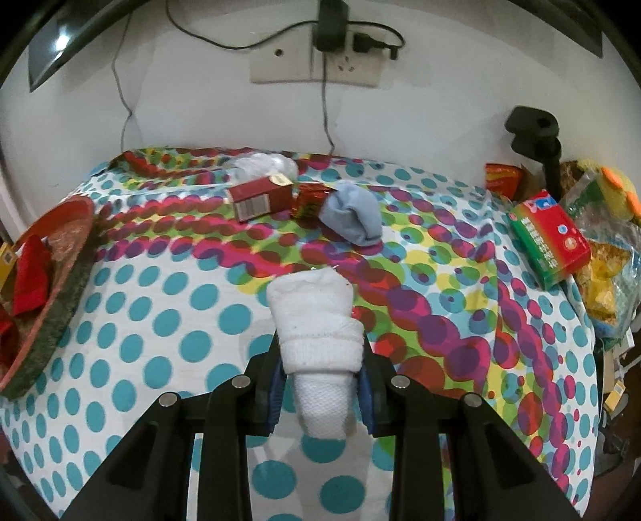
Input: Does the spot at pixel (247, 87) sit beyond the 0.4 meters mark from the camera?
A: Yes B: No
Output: B: No
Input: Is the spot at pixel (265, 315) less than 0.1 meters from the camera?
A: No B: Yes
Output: A: No
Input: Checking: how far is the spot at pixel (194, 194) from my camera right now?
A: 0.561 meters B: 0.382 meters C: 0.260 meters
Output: C: 0.260 meters
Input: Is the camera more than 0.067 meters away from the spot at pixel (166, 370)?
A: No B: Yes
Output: B: Yes
